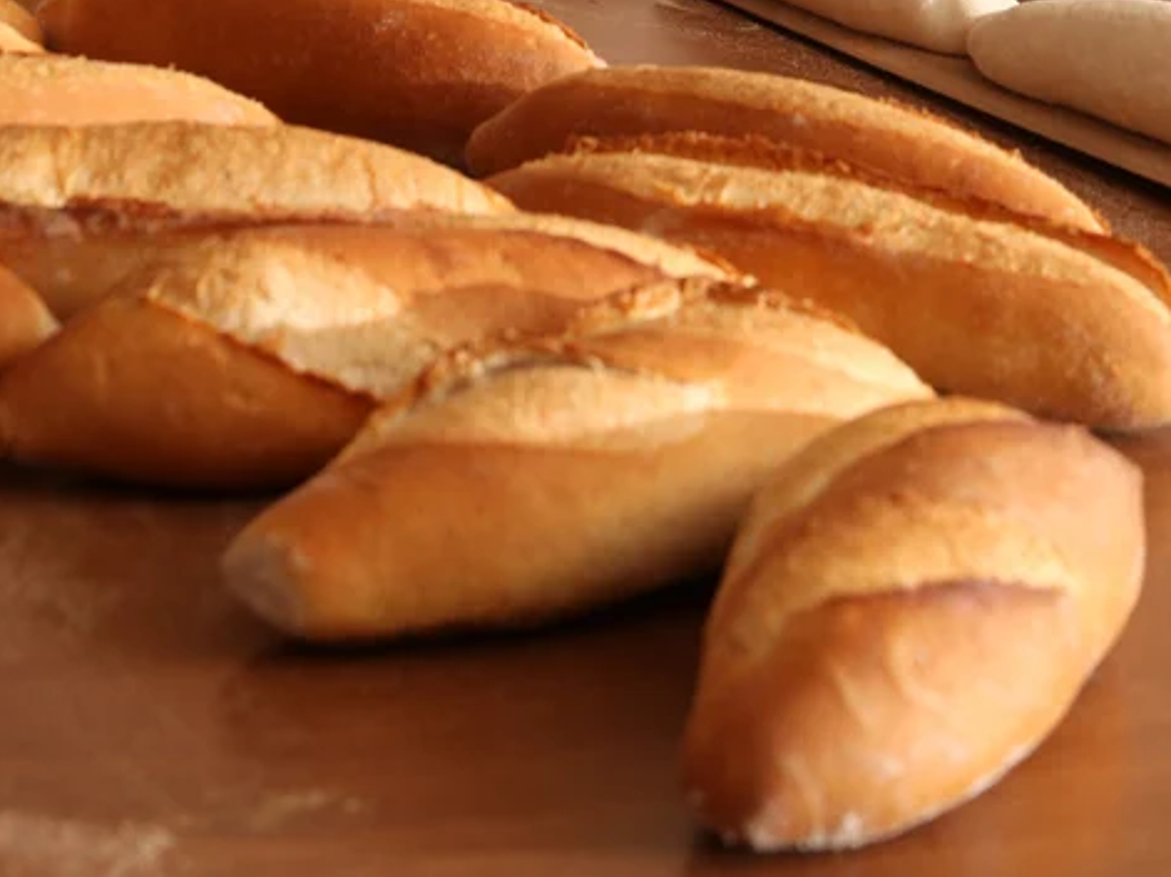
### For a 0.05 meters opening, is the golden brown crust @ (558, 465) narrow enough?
no

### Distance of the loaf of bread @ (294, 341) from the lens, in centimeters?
125.0 centimeters

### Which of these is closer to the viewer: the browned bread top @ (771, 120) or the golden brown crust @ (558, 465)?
the golden brown crust

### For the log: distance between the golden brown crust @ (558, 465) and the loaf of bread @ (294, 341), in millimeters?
126 millimeters

